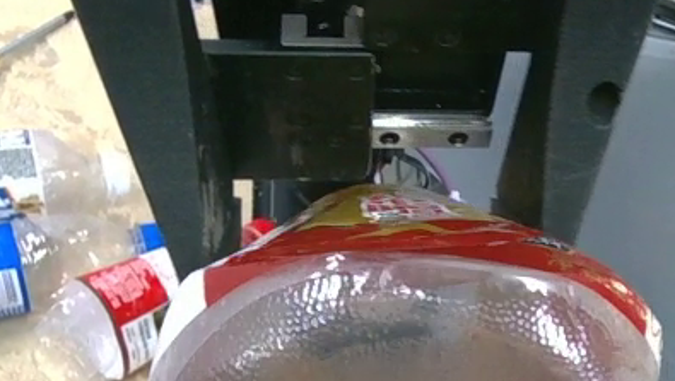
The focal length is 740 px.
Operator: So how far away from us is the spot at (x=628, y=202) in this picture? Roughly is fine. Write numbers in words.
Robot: Sixty-eight centimetres.
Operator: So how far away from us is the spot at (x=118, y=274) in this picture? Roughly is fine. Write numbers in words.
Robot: Forty-six centimetres.
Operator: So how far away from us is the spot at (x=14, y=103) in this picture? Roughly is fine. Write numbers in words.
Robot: Sixty-two centimetres.
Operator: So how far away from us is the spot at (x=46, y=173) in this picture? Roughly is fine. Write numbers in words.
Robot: Fifty-one centimetres.
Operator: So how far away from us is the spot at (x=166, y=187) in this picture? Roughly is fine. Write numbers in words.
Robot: Sixteen centimetres.
